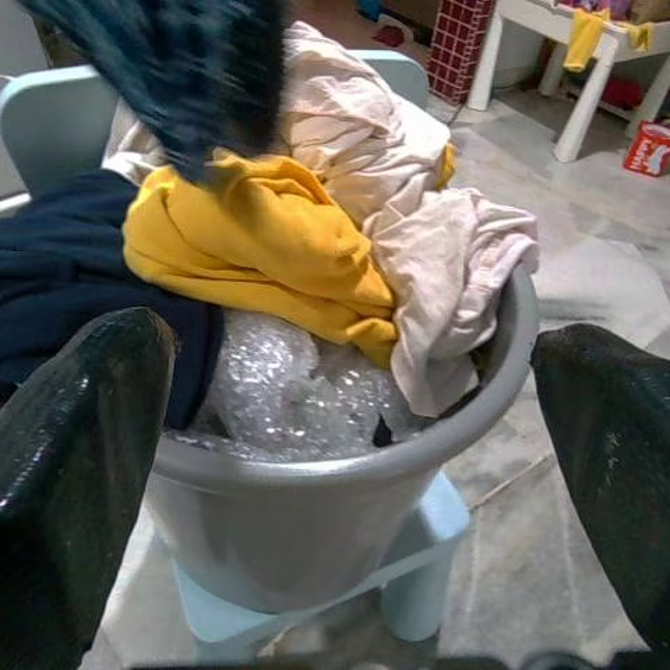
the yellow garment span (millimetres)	155
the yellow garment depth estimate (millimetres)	294
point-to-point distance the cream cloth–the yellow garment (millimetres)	128
